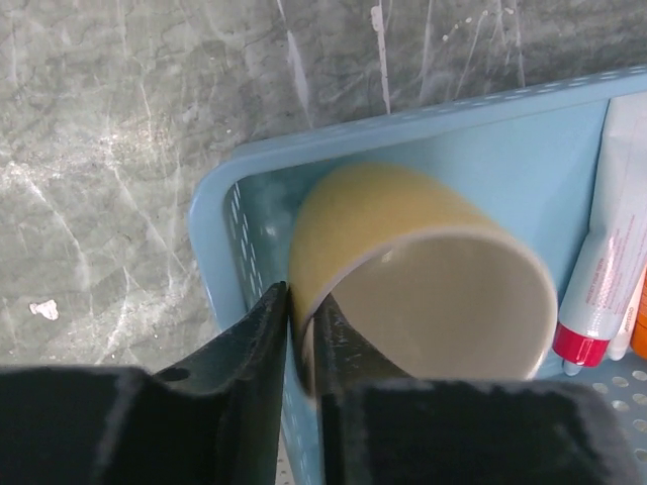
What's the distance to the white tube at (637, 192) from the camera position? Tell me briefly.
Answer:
Maybe 8.9 in.
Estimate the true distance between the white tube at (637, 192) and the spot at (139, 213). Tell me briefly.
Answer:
Around 9.9 in, point to point.
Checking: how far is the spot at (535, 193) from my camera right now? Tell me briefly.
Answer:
Roughly 9.5 in from the viewpoint.
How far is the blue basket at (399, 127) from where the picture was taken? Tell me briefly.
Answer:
5.0 in from the camera.
